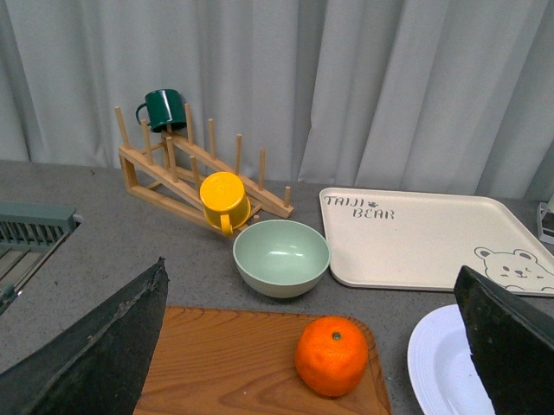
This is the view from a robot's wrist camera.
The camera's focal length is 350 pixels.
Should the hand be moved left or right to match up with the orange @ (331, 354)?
Right

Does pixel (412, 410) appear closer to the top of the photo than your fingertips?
No

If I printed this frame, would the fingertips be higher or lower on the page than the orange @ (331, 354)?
Higher

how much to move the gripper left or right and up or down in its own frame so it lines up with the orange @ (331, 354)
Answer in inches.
1.6 inches to the right; 8.4 inches down

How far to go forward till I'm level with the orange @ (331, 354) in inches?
5.4 inches

